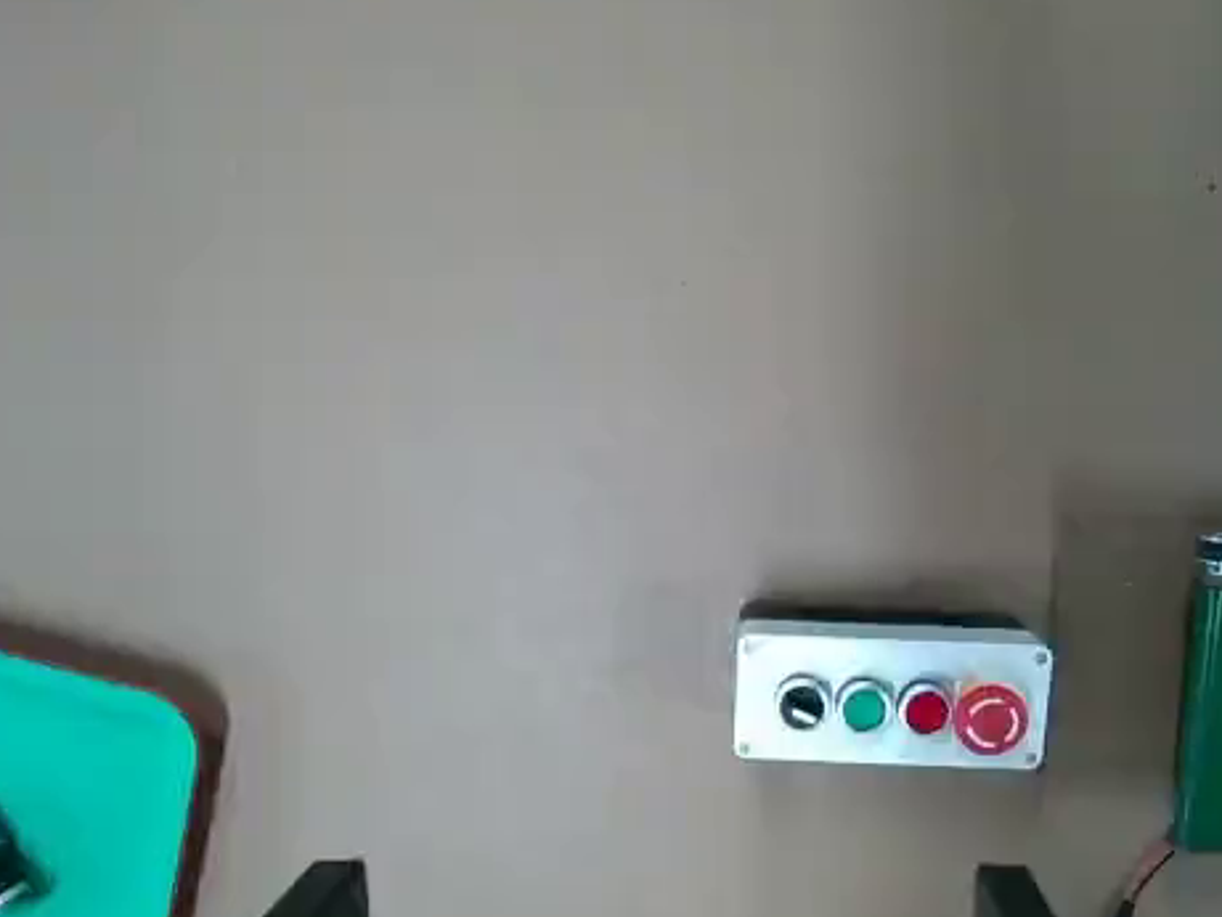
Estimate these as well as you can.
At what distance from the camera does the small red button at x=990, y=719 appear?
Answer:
21 in
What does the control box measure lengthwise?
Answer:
7 in
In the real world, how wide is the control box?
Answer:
3 in
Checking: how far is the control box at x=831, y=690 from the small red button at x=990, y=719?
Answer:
3 in
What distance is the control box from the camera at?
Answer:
22 in
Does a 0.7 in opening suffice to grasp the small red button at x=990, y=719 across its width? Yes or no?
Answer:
no
